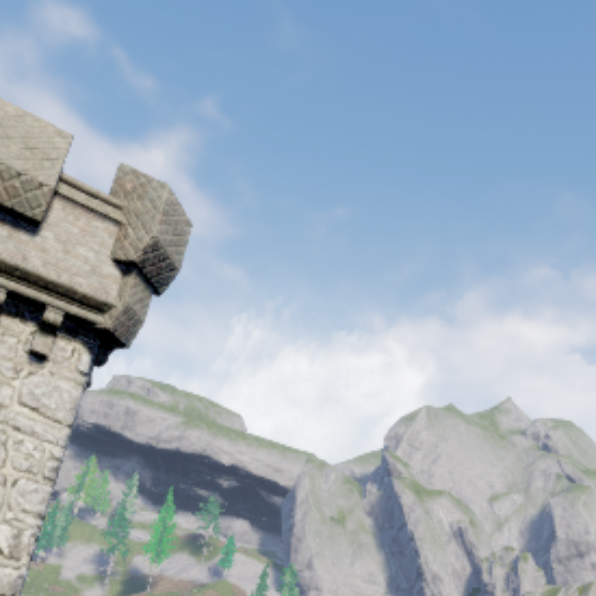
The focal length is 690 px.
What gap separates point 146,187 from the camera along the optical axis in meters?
14.5

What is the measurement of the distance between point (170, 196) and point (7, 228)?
10.2 ft

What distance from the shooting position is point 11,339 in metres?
12.8

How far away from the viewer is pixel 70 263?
1337 cm

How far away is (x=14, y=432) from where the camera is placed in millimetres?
12302

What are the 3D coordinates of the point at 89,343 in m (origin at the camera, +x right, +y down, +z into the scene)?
(-3.93, 0.97, 13.62)

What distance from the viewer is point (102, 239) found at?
13.9 m

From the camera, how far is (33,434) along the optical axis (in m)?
12.5

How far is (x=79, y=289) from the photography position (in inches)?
521

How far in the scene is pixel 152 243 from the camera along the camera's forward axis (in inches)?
549

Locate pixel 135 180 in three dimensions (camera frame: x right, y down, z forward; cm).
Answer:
(-319, -222, 1464)

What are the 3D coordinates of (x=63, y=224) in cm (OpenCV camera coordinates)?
(-429, -125, 1356)

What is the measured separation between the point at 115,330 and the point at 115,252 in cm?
151

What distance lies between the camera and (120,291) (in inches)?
538
